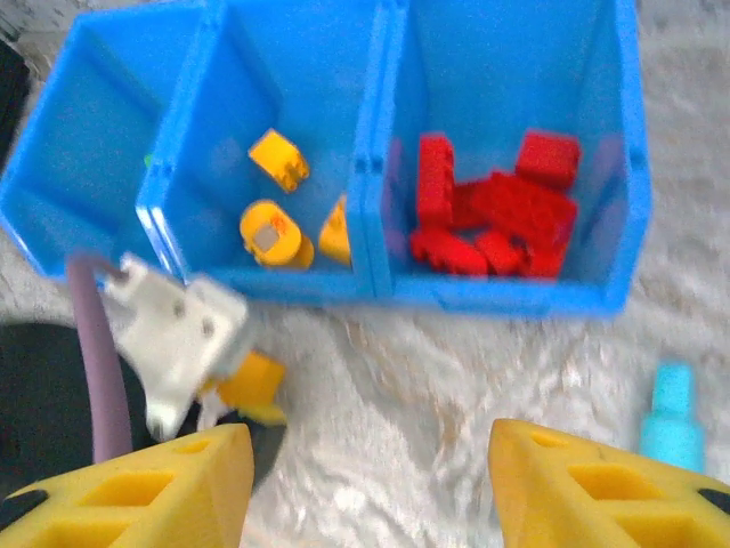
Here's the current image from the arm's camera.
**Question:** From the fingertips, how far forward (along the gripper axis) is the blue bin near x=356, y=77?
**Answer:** 381 mm

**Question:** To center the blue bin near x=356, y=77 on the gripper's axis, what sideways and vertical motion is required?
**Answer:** 9 mm to the left and 62 mm up

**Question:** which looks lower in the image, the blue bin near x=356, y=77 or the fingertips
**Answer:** the fingertips

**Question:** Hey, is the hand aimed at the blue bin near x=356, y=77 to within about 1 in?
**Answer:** no

